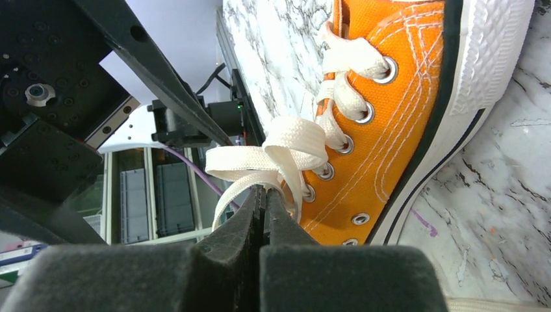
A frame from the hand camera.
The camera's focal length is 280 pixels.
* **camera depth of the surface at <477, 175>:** 4.6 in
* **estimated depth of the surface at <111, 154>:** 93.1 in
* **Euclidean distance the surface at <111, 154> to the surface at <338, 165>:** 104.6 in
